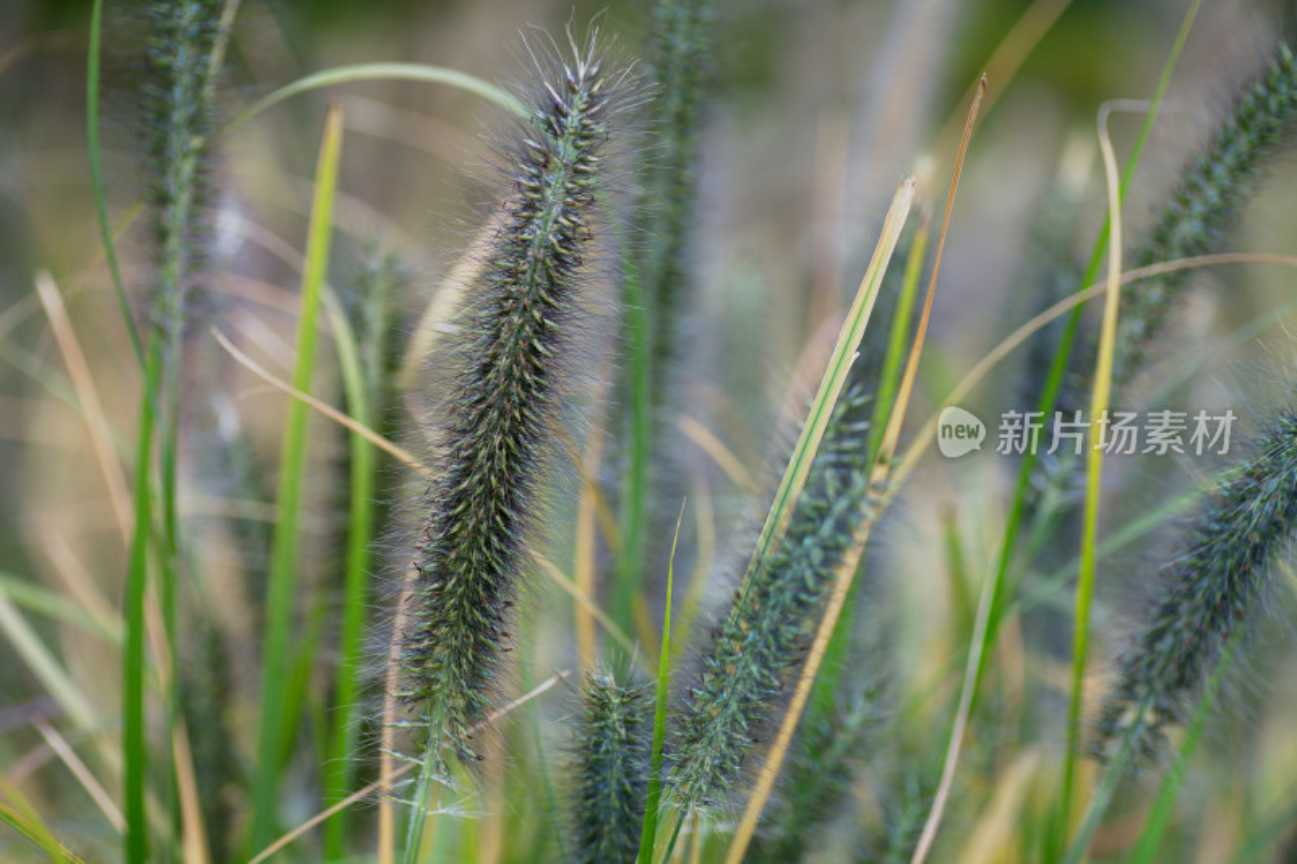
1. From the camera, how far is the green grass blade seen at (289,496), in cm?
Approx. 31.7 cm.
